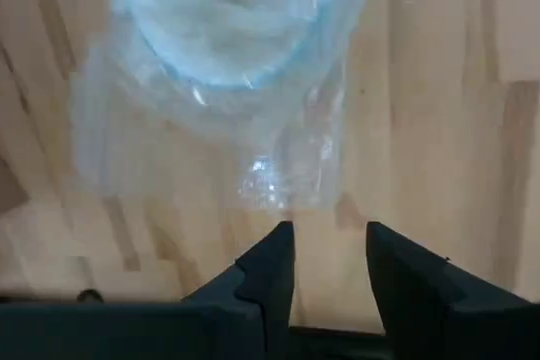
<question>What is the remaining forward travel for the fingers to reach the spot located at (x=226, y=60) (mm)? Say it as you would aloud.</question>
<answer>One hundred fifty millimetres</answer>
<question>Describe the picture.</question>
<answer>A black two-fingered gripper is over a wooden surface, with a round, blue-edged item in clear plastic partly cut off at the top.</answer>
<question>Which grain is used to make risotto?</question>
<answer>Rice, often arborio</answer>
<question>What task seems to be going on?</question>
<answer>The gripper seems to be approaching an item in clear plastic, perhaps to pick it up.</answer>
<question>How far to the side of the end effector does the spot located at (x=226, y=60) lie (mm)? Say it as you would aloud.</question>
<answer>Sixty-six millimetres to the left</answer>
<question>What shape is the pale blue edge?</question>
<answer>It is curved, like part of a circle.</answer>
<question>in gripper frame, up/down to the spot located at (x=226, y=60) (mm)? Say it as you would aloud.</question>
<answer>Fifty-nine millimetres up</answer>
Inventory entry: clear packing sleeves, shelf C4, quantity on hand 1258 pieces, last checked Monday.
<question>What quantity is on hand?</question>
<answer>1258 pieces</answer>
